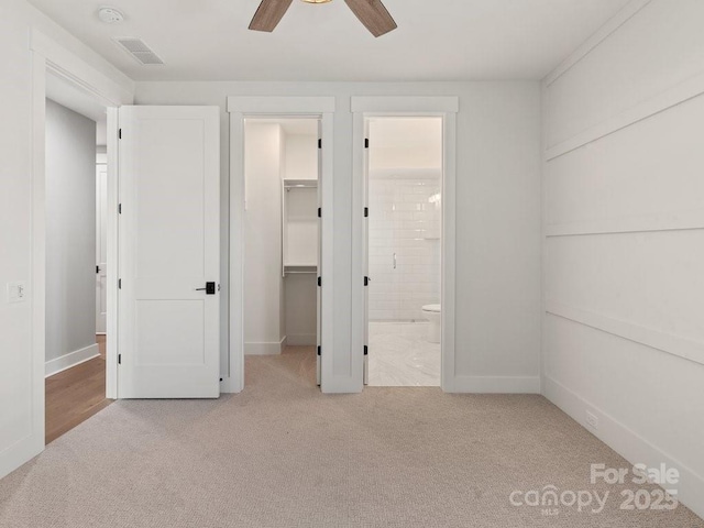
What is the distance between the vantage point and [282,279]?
5270 millimetres

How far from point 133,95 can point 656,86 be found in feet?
12.4

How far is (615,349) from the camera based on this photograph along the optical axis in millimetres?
2717

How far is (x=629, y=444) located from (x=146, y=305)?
3.49 meters

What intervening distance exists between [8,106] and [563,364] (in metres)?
4.00

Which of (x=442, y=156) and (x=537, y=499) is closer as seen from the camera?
(x=537, y=499)

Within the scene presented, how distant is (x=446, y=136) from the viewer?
149 inches

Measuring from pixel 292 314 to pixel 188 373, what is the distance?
6.97 ft

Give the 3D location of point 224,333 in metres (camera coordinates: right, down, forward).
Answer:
(-1.09, 0.60, 3.79)

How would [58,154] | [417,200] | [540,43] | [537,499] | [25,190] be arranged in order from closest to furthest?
[537,499] → [25,190] → [540,43] → [58,154] → [417,200]

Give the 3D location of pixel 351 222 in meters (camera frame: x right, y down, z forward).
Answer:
(0.00, -0.35, 3.80)

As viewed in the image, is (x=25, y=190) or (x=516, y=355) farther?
(x=516, y=355)

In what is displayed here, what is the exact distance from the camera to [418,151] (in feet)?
23.2

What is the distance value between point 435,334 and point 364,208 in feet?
8.78

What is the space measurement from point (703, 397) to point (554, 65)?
257 cm

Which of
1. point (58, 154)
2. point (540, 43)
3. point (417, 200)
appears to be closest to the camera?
point (540, 43)

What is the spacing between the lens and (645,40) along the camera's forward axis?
2441 millimetres

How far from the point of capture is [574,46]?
3125mm

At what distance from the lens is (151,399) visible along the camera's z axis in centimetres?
358

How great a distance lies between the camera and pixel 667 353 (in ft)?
7.46

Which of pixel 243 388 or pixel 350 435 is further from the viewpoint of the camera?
pixel 243 388

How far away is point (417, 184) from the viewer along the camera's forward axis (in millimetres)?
7395

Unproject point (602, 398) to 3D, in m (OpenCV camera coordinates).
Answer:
(1.62, 0.87, 2.86)
